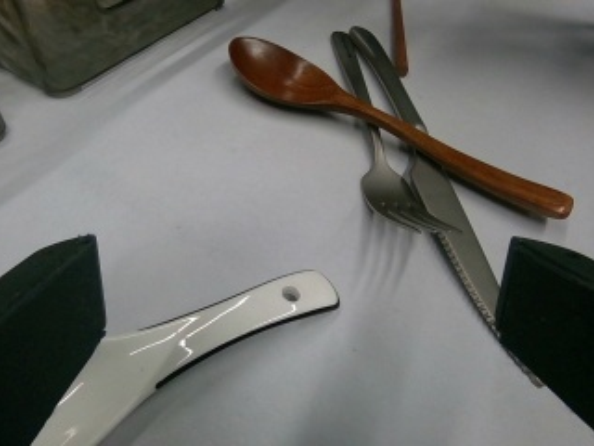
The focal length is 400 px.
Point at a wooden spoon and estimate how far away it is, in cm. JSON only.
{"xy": [279, 75], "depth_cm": 21.4}
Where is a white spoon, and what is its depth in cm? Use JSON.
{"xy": [136, 359], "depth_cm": 12.6}
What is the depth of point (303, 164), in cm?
19.2
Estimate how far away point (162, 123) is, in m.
0.20
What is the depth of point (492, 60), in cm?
27.4
